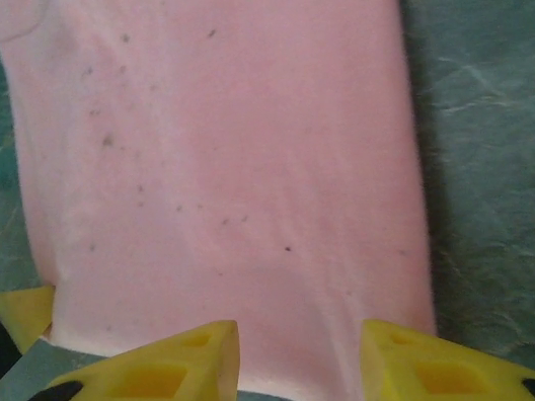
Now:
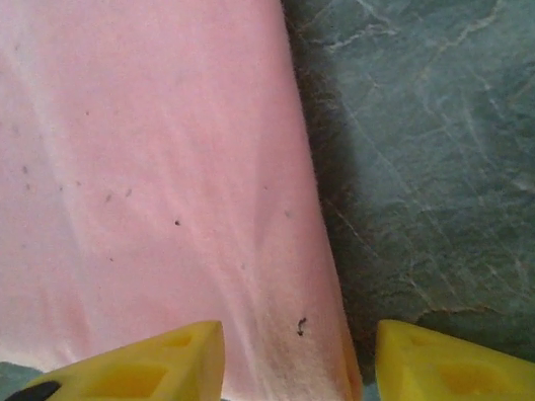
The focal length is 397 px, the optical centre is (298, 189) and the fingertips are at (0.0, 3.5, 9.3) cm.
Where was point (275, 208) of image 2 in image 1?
[388, 246]
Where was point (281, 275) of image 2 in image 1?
[388, 304]
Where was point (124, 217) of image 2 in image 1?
[237, 239]
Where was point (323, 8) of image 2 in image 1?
[443, 78]
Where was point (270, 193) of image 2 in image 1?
[385, 234]
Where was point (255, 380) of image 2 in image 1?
[349, 394]
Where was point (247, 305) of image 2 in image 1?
[348, 326]
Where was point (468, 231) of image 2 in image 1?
out of view
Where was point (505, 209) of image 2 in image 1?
out of view
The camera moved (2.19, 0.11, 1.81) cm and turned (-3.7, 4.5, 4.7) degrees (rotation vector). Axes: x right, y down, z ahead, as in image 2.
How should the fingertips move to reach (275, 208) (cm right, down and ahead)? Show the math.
In image 1: (388, 246)
Lens distortion: small
With the camera's turn undone = (388, 246) rotated by (3.7, -4.5, -4.7) degrees = (358, 213)
Parallax in x = 358 - 275 = 83 px
Pixels from centre = 358 - 298 = 60 px
Depth = (focal length × move right - pixels from centre × move ahead) / parallax = (397 × 2.19 - 60 × 1.81) / 83 = (869.43 - 108.6) / 83 = 760.83 / 83 = 9.2 cm
Right of the camera = (x - centre x) × depth / focal length = (275 - 298) × 9.2 / 397 = -0.5 cm
Down from the camera = (y - centre y) × depth / focal length = (208 - 189) × 9.2 / 397 = 0.4 cm
From the fingertips = (right, down, depth) - fingertips = (-0.5, 0.4, 9.2) - (0.0, 3.5, 9.3) = (-0.5, -3.1, -0.1) cm
Between the fingers? no
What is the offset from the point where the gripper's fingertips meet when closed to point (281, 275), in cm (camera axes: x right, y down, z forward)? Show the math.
In image 1: (388, 304)
Lens distortion: small
With the camera's turn undone = (388, 304) rotated by (3.7, -4.5, -4.7) degrees = (362, 269)
Parallax in x = 362 - 281 = 81 px
Pixels from centre = 362 - 298 = 64 px
Depth = (focal length × move right - pixels from centre × move ahead) / parallax = (397 × 2.19 - 64 × 1.81) / 81 = (869.43 - 115.84) / 81 = 753.59 / 81 = 9.3 cm
Right of the camera = (x - centre x) × depth / focal length = (281 - 298) × 9.3 / 397 = -0.4 cm
Down from the camera = (y - centre y) × depth / focal length = (275 - 189) × 9.3 / 397 = 2.0 cm
From the fingertips = (right, down, depth) - fingertips = (-0.4, 2.0, 9.3) - (0.0, 3.5, 9.3) = (-0.4, -1.5, 0.0) cm
Between the fingers? maybe
